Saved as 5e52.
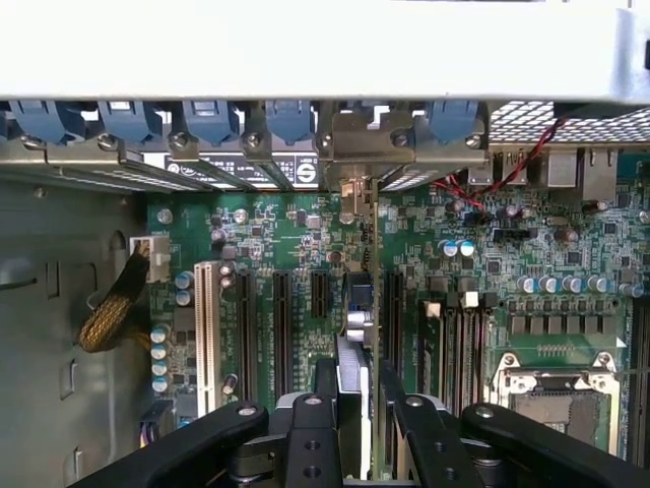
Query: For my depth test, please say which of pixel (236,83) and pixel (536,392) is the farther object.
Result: Pixel (536,392) is the farther one.
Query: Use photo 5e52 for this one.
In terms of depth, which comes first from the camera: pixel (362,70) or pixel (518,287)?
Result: Pixel (362,70) is in front.
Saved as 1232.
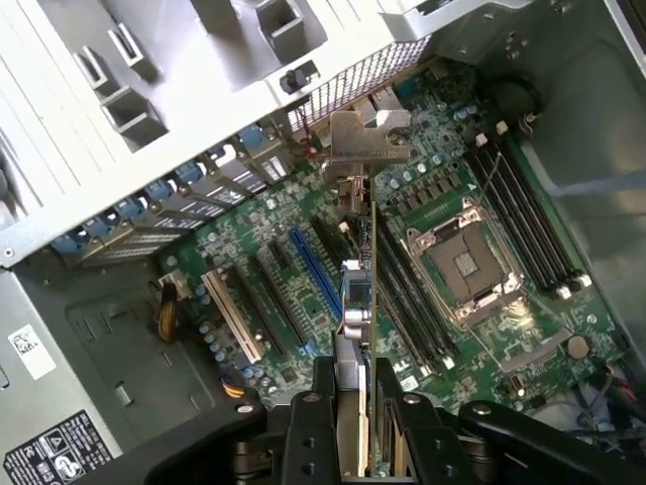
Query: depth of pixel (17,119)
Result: The depth is 36.3 cm.
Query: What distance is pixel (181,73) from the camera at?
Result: Looks like 35.8 cm.
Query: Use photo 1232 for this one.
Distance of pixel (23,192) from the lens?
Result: It's about 36.4 cm away.
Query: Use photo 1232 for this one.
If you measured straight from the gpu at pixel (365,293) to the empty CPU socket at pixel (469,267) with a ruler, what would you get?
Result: That's roughly 22.7 cm.
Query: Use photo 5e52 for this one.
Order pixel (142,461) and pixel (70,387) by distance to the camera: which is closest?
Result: Pixel (142,461).
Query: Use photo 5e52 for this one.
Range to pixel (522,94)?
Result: Close to 6.9 cm.
